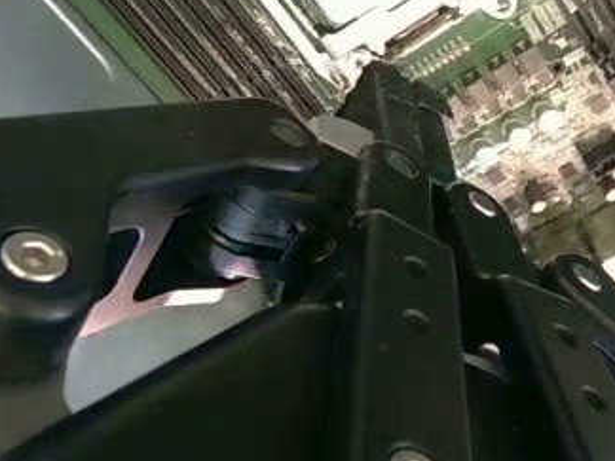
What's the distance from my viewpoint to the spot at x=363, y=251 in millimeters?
Around 92 millimeters
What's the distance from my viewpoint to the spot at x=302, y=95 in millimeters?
Around 265 millimeters
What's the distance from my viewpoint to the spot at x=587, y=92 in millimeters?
Around 262 millimeters
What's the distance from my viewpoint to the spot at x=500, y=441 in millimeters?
Around 83 millimeters
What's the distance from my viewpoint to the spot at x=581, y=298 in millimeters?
Around 111 millimeters
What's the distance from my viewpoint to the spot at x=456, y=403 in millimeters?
Around 75 millimeters
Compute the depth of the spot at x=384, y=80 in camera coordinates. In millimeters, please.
Around 155 millimeters
